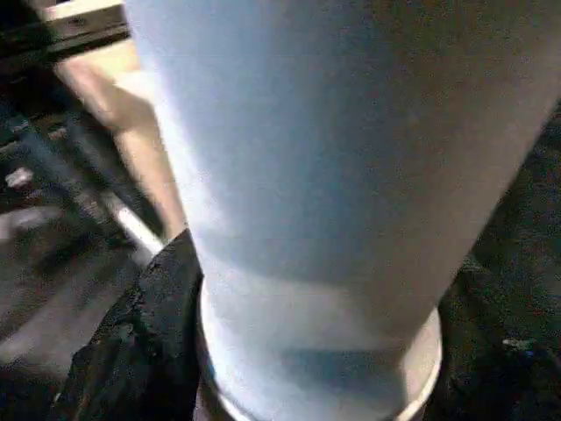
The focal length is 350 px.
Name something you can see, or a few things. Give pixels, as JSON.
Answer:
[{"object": "upright leg", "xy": [333, 175]}]

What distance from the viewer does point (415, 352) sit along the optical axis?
72 mm
